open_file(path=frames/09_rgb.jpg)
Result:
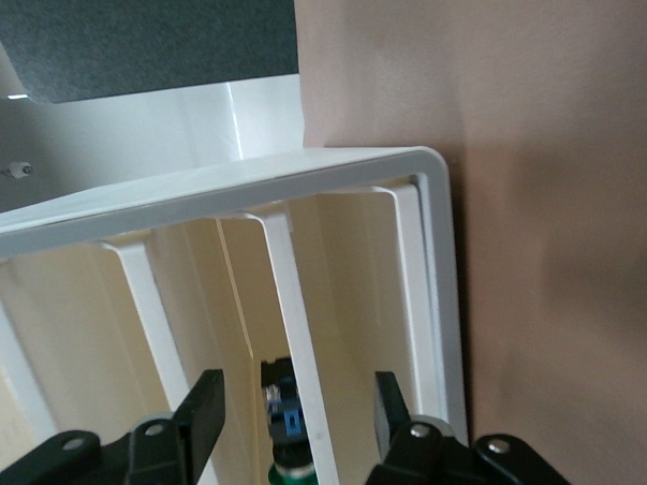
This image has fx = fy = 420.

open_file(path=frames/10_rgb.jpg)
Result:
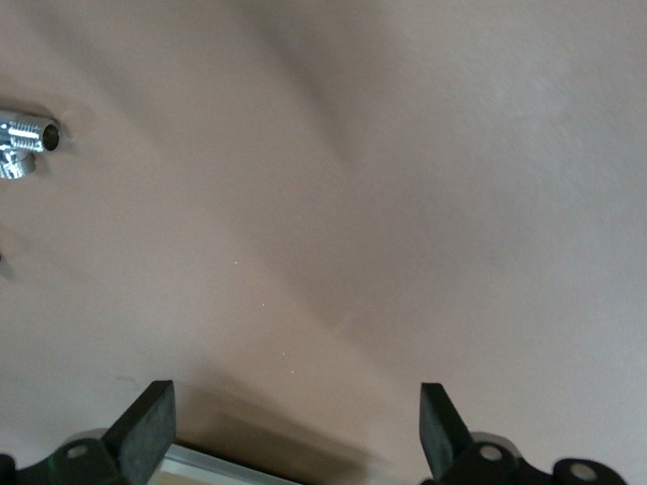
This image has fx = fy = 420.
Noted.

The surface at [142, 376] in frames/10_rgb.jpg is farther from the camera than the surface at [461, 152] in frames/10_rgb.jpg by 18 cm.
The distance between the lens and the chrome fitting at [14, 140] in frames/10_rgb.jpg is 22 cm.
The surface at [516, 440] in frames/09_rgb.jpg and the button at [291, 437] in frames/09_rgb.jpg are 17 cm apart.
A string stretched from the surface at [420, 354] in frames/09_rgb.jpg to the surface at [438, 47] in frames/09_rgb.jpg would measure 16 cm.
